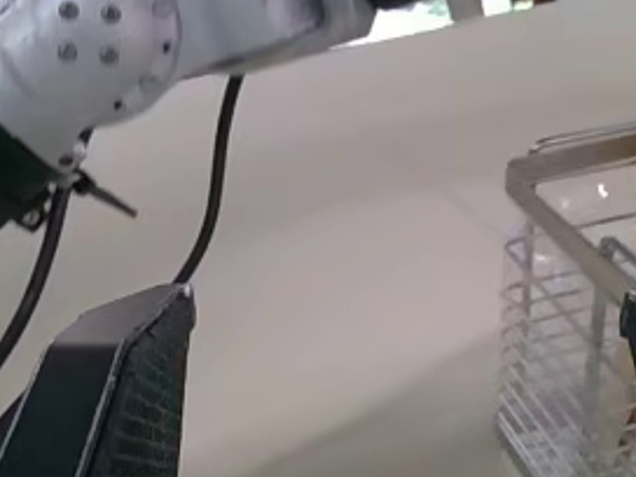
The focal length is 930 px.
> How far does the camera sit from pixel (375, 459) (millimetres)? No need to be exact.
396
> Q: distance between pixel (15, 447) and pixel (57, 164) (millimetres)? No need to be exact.
229
> Say whether pixel (174, 356) sits closer to the lens than pixel (15, 447) does. Return a boolean.
false
> Distance between pixel (174, 356) and pixel (398, 438) please
[millimetres] No need to be exact.
326
> From this vantage point, how far off is pixel (398, 438) (millimetres)? No need to be exact.
405
> I want to know how far pixel (54, 436) is from the camera. [millimetres] No need to be exact.
67
> For this photo, is pixel (431, 375) or pixel (57, 164) closer to the camera?
pixel (57, 164)
> Estimate how far pixel (431, 375) lies from pixel (375, 459) in the physical scene. [millimetres] No need to be exact.
60
